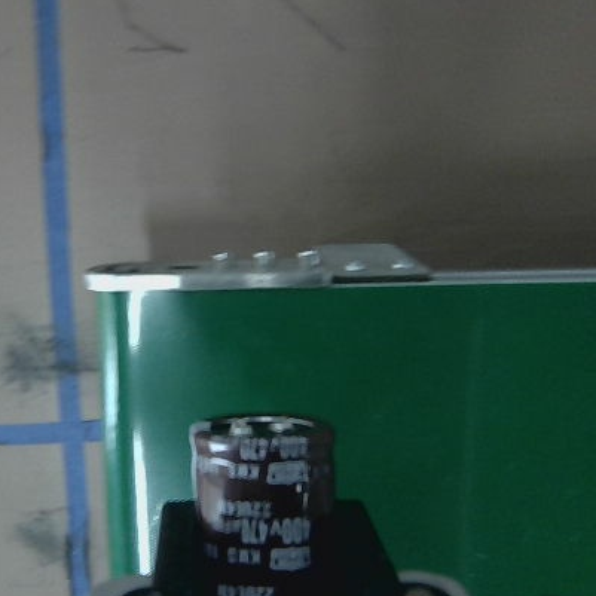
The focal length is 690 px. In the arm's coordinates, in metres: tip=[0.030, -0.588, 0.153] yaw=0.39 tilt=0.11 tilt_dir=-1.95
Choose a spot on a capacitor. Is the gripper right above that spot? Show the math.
Capacitor: pixel (265, 480)
Where the gripper would land: (261, 413)
Offset right in the image ~ 0.000 m
Offset up in the image ~ 0.035 m (measured in the arm's xy plane; from this camera angle, the point appears below the landing spot)
Image right, in the arm's axes = (cos(yaw), sin(yaw)) = (cos(0.39), sin(0.39)) = (0.925, 0.380)
Image up, in the arm's axes = (-sin(yaw), cos(yaw)) = (-0.380, 0.925)
Move = offset right * image right + offset up * image up = 0.000 * (0.925, 0.380) + 0.035 * (-0.380, 0.925) = (-0.013, 0.032) m
Target = tip + move = (0.030, -0.588) + (-0.013, 0.032) = (0.017, -0.556) m
Length of the move = sqrt((-0.013)**2 + 0.032**2) = 0.035 m
Lined up (within 0.02 m)? 0.035 >= 0.02, so no
